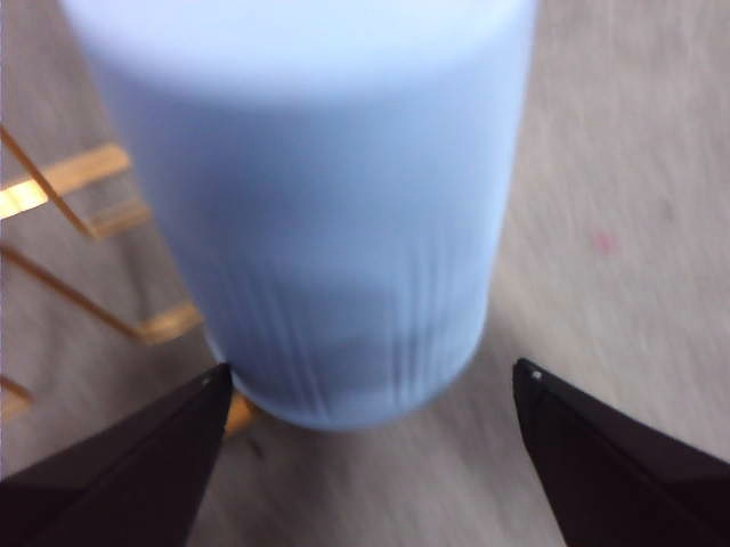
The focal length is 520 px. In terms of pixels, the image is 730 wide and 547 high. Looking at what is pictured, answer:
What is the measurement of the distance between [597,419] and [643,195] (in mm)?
171

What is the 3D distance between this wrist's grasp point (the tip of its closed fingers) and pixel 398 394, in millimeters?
10

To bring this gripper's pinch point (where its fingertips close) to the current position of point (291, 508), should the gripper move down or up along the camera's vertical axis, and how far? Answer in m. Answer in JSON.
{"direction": "down", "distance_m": 0.048}

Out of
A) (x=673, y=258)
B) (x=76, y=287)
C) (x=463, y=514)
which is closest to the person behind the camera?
(x=463, y=514)

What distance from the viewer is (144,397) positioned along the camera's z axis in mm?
180

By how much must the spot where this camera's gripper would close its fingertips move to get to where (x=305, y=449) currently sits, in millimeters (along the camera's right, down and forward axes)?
(-23, 32, 41)

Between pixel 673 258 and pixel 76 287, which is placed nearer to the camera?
pixel 76 287

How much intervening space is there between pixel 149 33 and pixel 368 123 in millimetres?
31

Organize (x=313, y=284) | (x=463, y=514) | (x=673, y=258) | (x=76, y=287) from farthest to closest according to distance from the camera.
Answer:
(x=673, y=258) → (x=76, y=287) → (x=463, y=514) → (x=313, y=284)

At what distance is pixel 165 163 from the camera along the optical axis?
0.264 ft

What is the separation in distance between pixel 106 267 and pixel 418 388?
0.442ft

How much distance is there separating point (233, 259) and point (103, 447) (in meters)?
0.038

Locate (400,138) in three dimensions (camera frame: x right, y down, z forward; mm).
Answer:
(4, -20, 78)

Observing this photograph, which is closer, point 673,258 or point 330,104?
point 330,104

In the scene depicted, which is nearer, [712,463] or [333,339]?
[712,463]

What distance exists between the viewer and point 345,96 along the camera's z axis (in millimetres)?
69

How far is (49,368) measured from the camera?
182mm

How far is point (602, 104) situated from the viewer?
26.1 centimetres

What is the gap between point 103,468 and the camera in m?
0.082

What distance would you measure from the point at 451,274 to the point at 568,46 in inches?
8.83

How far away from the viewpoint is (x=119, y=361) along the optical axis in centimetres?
18.5

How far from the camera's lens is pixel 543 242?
22.0 cm

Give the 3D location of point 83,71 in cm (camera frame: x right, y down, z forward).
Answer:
(-13.9, -9.8, 25.0)

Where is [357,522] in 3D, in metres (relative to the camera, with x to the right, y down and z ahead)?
(-0.005, 0.079, 0.164)

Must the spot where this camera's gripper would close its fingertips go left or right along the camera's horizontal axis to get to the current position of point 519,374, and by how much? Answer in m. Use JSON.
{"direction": "right", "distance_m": 0.036}

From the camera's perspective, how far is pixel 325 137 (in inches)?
2.81

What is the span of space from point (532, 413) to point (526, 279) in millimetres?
99
